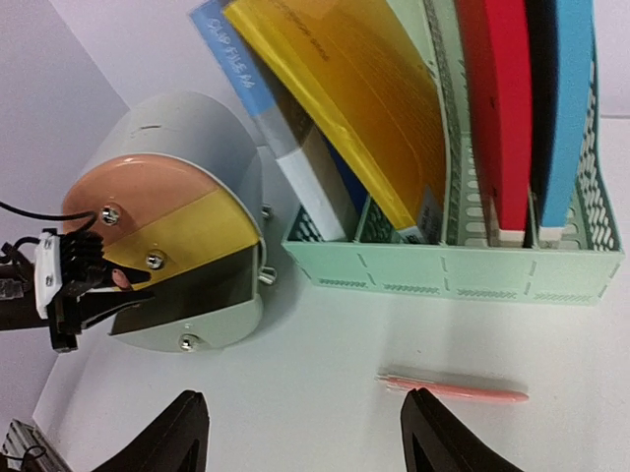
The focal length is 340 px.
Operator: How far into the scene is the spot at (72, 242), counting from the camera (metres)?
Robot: 0.236m
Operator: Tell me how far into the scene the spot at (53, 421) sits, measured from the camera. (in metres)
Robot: 0.435m
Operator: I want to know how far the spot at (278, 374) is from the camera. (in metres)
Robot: 0.353m
